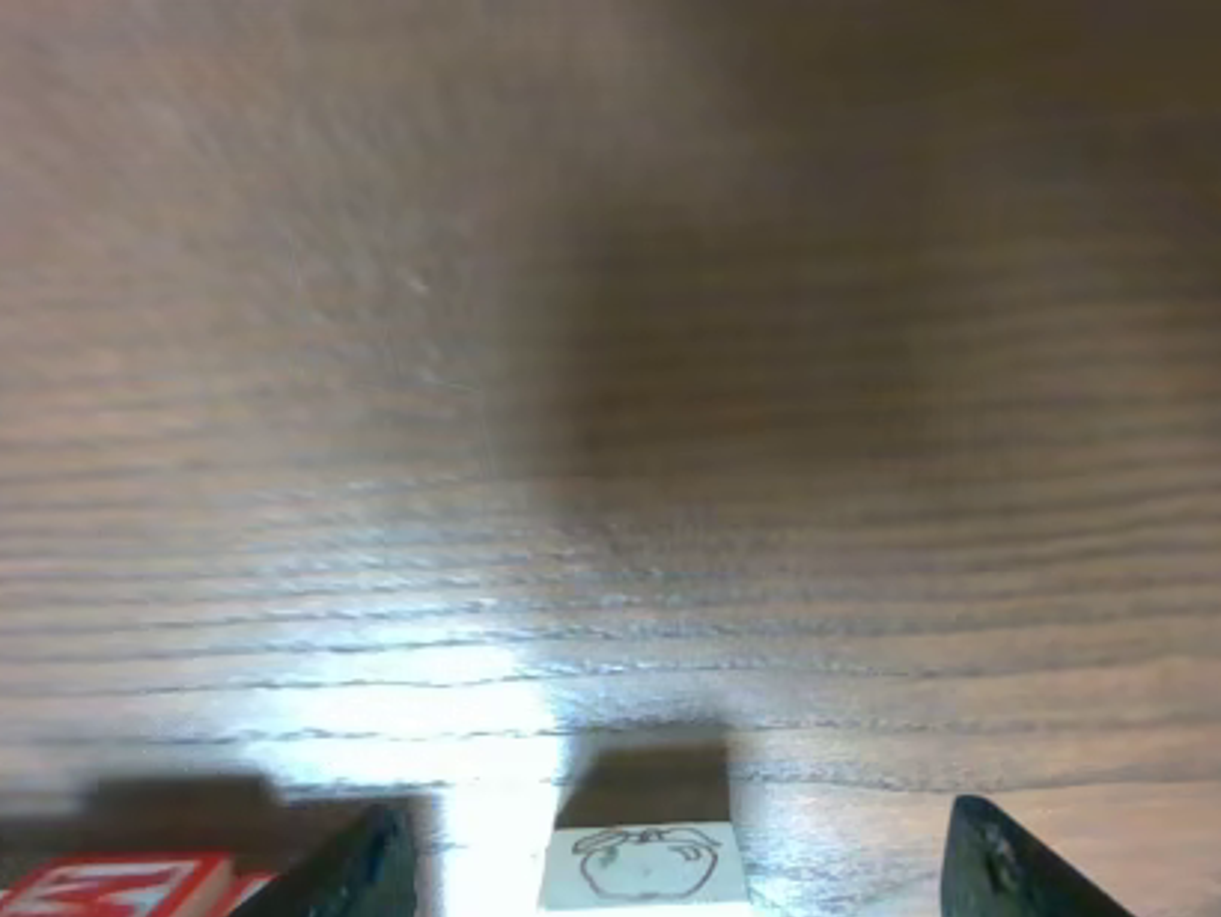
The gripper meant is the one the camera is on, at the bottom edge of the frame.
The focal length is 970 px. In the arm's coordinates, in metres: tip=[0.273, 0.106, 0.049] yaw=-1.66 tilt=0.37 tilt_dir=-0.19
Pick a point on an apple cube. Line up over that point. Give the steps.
Apple cube: at (647, 864)
Spot straight below the gripper: (647, 722)
Offset right in the picture ≈ 0.000 m
Offset up in the picture ≈ -0.018 m
Picture right, in the arm's axes = (cos(yaw), sin(yaw)) = (cos(-1.66), sin(-1.66)) = (-0.089, -0.996)
Picture up, in the arm's axes = (-sin(yaw), cos(yaw)) = (0.996, -0.089)
Move = offset right × picture right + offset up × picture up = 0.000 × (-0.089, -0.996) + (-0.018) × (0.996, -0.089) = (-0.018, 0.002) m
New position = tip + move = (0.273, 0.106) + (-0.018, 0.002) = (0.255, 0.108) m
Distance to move = √((-0.018)² + 0.002²) = 0.018 m
Lined up to begin with (within 0.02 m)? 0.018 < 0.02, so yes
